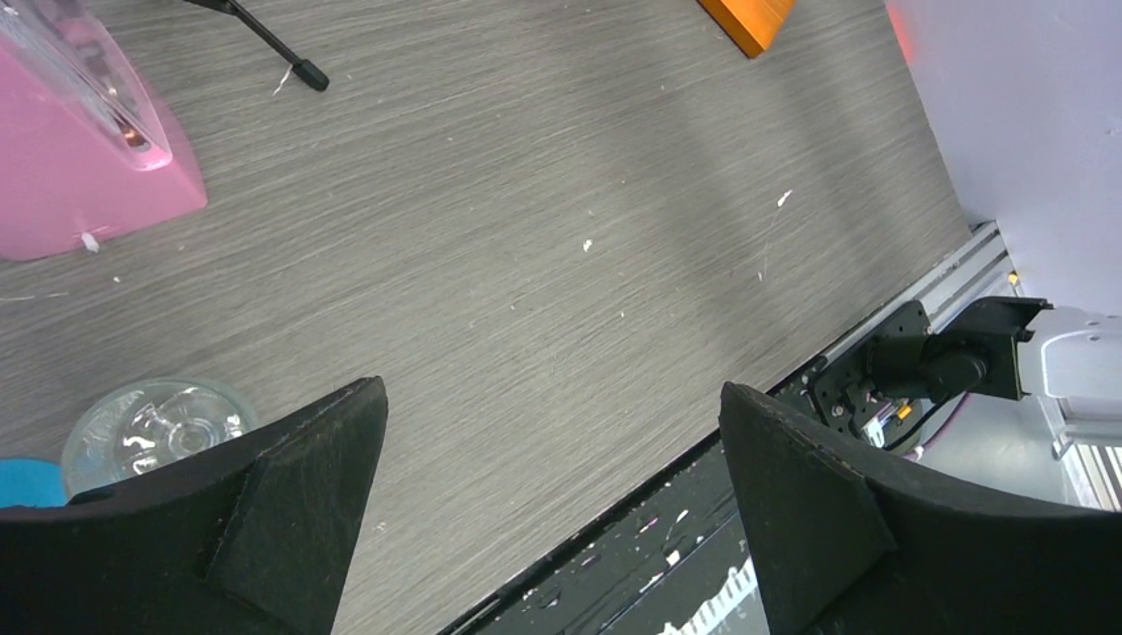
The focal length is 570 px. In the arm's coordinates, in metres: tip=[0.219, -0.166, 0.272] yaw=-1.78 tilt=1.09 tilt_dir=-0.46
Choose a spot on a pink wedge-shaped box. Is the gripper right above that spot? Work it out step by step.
Pink wedge-shaped box: at (99, 168)
Going straight down, the gripper lands at: (389, 404)
Error right in the image ≈ -0.148 m
Error up in the image ≈ 0.106 m
Image right, in the arm's axes = (cos(yaw), sin(yaw)) = (cos(-1.78), sin(-1.78)) = (-0.208, -0.978)
Image up, in the arm's axes = (-sin(yaw), cos(yaw)) = (0.978, -0.208)
Move = error right * image right + error up * image up = -0.148 * (-0.208, -0.978) + 0.106 * (0.978, -0.208) = (0.134, 0.123) m
Goal = tip + move = (0.219, -0.166) + (0.134, 0.123) = (0.353, -0.043) m
Distance to move = sqrt(0.134^2 + 0.123^2) = 0.182 m
Lined up (within 0.02 m)? 0.182 >= 0.02, so no
